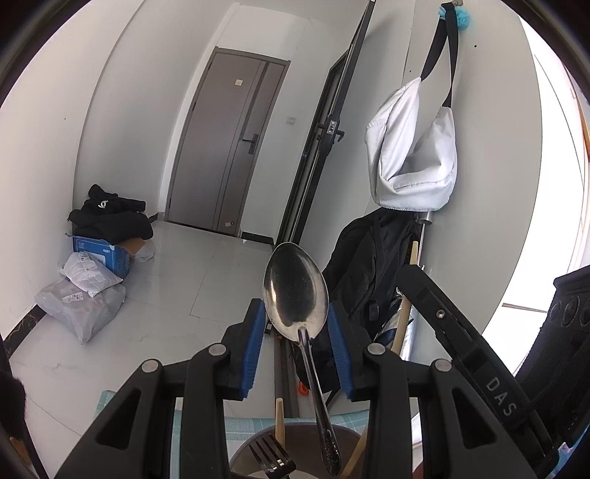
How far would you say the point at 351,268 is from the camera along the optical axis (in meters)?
0.410

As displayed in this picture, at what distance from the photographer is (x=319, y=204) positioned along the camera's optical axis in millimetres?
1053

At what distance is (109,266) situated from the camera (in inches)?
33.91

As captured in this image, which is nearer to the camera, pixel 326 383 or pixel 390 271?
pixel 390 271

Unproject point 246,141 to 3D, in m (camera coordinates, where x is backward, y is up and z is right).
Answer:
(-2.030, 1.092, -0.473)

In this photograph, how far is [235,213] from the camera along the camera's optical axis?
7.495 ft

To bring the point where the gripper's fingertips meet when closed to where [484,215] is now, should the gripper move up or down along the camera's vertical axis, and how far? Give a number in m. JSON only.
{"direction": "up", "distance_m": 0.096}

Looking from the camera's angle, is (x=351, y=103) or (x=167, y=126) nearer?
(x=351, y=103)

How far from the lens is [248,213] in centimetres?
230.5

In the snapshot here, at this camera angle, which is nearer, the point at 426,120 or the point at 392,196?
the point at 392,196

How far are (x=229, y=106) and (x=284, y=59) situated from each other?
784mm

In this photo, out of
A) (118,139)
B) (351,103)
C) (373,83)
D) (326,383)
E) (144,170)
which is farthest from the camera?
(144,170)

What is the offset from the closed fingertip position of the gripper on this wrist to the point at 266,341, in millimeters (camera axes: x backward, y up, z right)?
(-878, -386, -131)

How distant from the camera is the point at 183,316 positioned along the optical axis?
0.988m

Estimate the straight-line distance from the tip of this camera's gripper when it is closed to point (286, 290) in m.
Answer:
0.013

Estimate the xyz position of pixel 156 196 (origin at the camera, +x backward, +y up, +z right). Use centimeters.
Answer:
(-193.2, 55.2, -137.4)

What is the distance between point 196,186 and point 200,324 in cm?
161.3

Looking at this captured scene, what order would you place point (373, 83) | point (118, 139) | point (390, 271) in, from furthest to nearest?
1. point (118, 139)
2. point (373, 83)
3. point (390, 271)

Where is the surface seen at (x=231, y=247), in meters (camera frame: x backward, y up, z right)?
(-2.052, 0.044, -0.585)

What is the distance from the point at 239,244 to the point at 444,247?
1.975 metres

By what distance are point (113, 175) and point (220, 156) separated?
1.172m

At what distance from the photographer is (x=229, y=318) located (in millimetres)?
1105

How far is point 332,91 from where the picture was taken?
1643 millimetres

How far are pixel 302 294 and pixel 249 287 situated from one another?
137.6 centimetres

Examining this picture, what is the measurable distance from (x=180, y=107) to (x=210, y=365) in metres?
2.445

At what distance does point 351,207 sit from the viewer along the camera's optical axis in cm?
78.7

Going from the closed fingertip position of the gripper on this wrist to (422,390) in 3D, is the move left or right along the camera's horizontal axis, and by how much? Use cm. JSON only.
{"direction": "right", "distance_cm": 4.8}
